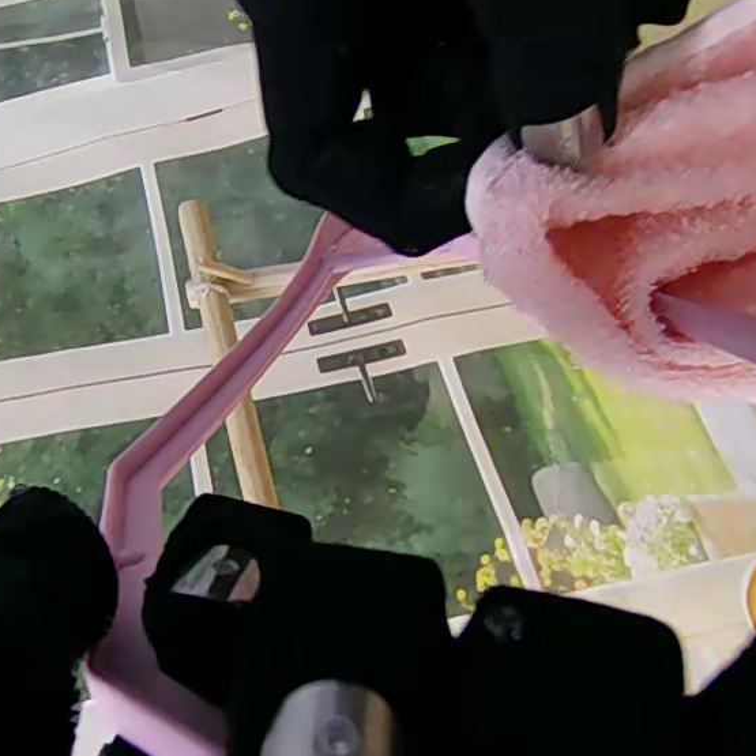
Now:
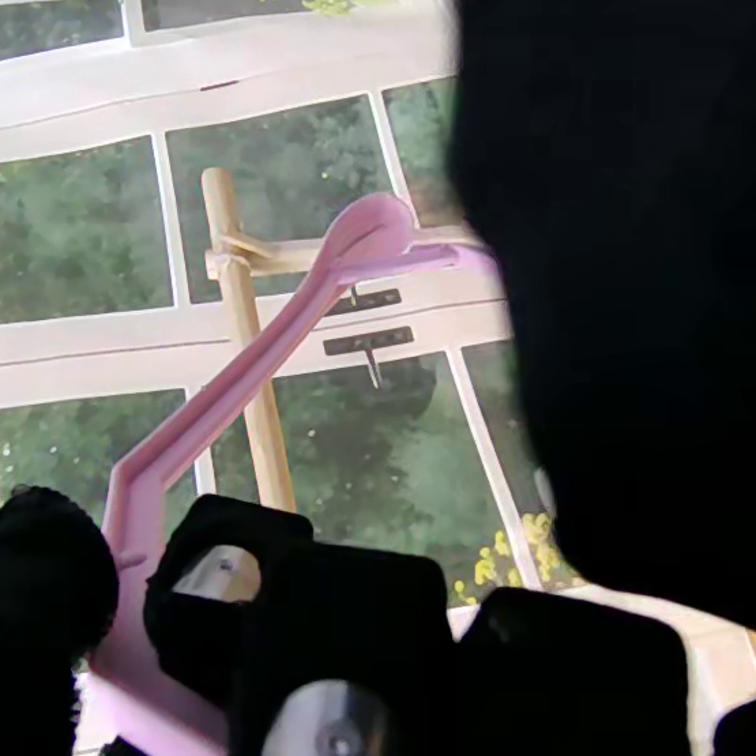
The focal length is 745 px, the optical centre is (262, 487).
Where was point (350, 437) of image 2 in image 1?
[347, 453]
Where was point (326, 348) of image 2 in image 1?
[319, 365]
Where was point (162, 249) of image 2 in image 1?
[156, 278]
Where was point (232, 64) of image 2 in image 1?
[216, 93]
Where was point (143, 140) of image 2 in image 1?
[133, 173]
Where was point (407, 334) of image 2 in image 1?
[400, 347]
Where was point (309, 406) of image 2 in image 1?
[305, 424]
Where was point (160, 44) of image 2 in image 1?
[145, 78]
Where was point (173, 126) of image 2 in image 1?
[162, 156]
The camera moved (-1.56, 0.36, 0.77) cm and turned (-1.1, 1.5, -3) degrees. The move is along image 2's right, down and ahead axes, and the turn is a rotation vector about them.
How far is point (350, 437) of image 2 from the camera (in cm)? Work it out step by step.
Same point in image 1: (347, 453)
Lens distortion: small
Without the rotation = (347, 453) rotated by (1.1, -1.5, 3) degrees = (329, 443)
Shift in x = 329 - 350 = -21 px
Pixels from centre = 329 - 262 = 67 px
Depth = (focal length · move right - pixels from centre · move ahead) / shift = (745 · (-1.56) - 67 · 0.77) / (-21) = (-1162.2 - 51.59) / (-21) = -1213.79 / (-21) = 57.8 cm
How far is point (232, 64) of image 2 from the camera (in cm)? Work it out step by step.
Same point in image 1: (216, 93)
Lens distortion: small
Without the rotation = (216, 93) rotated by (1.1, -1.5, 3) degrees = (217, 71)
Shift in x = 217 - 232 = -15 px
Pixels from centre = 217 - 262 = -45 px
Depth = (focal length · move right - pixels from centre · move ahead) / shift = (745 · (-1.56) - (-45) · 0.77) / (-15) = (-1162.2 - (-34.65)) / (-15) = -1127.55 / (-15) = 75.2 cm
